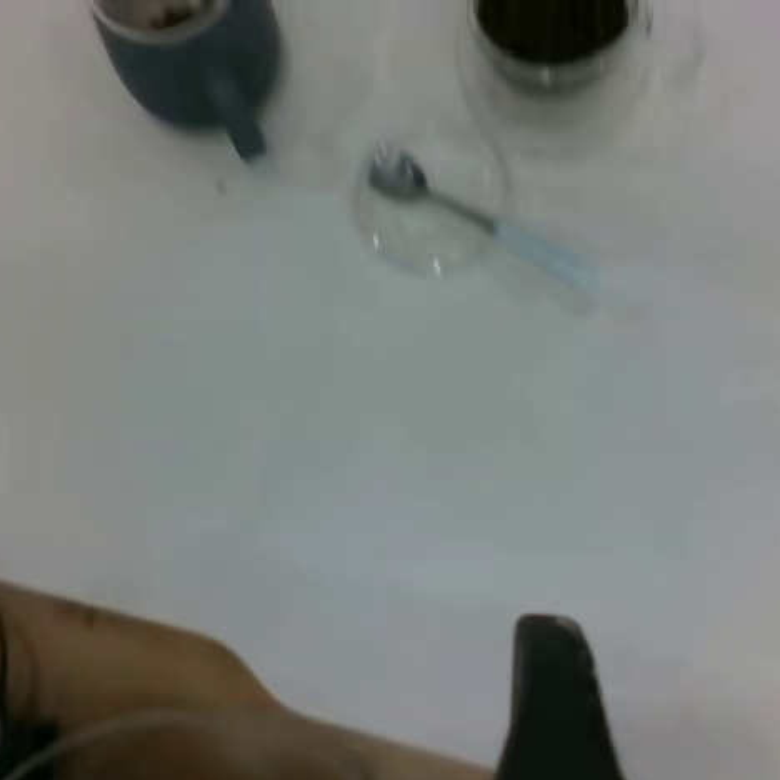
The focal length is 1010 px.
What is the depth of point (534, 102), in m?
0.530
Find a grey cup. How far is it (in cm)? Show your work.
Pixel: (195, 50)
Edges: (122, 80), (275, 80)
Size in the image = 275 - 122 = 153 px
Actual size: about 8.2 cm
Distance from the camera = focal length * actual size / size in the image = 1010 * 8.2 / 153 = 54.1 cm
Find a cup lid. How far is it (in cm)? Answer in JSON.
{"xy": [429, 207], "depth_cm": 56.1}
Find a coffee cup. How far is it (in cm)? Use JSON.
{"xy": [554, 40], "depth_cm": 50.1}
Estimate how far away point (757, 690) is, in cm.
48.6
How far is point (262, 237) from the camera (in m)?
0.568
